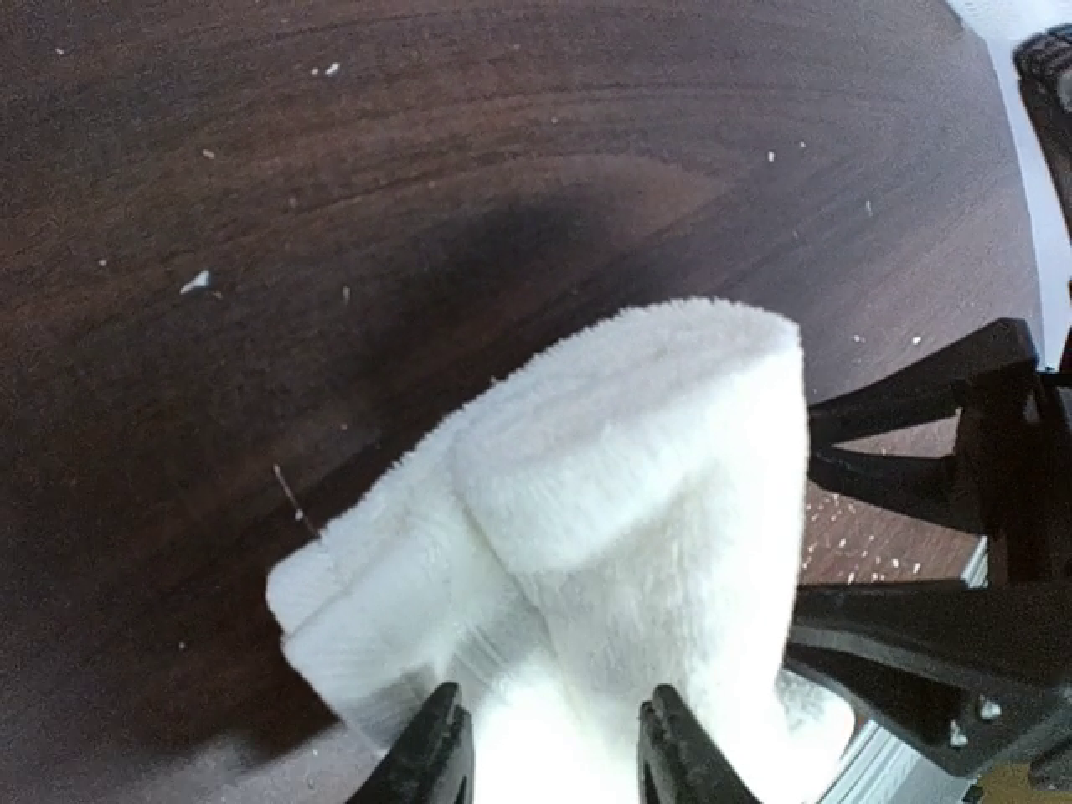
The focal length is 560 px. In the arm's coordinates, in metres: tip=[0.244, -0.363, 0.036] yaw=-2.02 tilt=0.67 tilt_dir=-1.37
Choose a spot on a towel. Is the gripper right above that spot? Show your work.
Towel: at (582, 545)
Spot straight below the gripper: (548, 705)
Gap right in the picture ≈ -0.002 m
Gap up in the picture ≈ 0.034 m
Picture right, in the arm's axes = (cos(yaw), sin(yaw)) = (cos(-2.02), sin(-2.02)) = (-0.434, -0.901)
Picture up, in the arm's axes = (-sin(yaw), cos(yaw)) = (0.901, -0.434)
Move = gap right × picture right + gap up × picture up = -0.002 × (-0.434, -0.901) + 0.034 × (0.901, -0.434) = (0.032, -0.013) m
New position = tip + move = (0.244, -0.363) + (0.032, -0.013) = (0.276, -0.376) m
Distance to move = √(0.032² + (-0.013)²) = 0.035 m
Lined up (within 0.02 m)? 0.035 ≥ 0.02, so no
